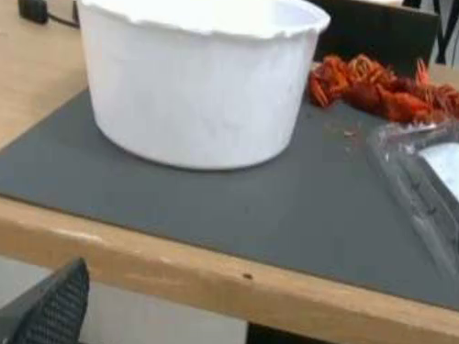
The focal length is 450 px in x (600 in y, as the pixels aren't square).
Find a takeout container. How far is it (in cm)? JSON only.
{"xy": [198, 59], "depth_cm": 30.8}
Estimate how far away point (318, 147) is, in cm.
42.7
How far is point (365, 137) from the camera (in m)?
0.468
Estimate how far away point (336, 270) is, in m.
0.278
